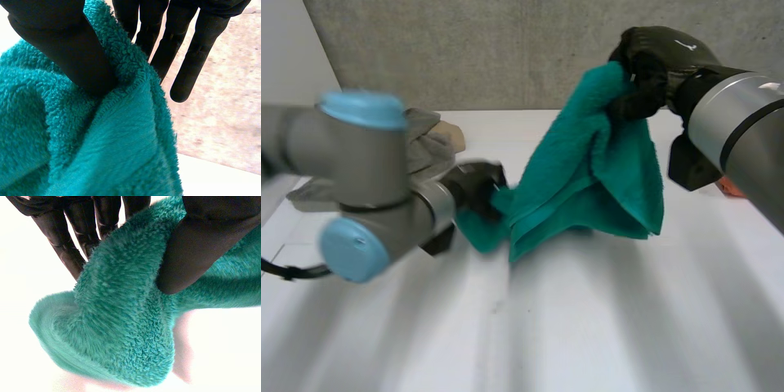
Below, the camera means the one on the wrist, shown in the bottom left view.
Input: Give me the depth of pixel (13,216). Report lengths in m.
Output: Pixel (13,216) sits about 0.466 meters away.
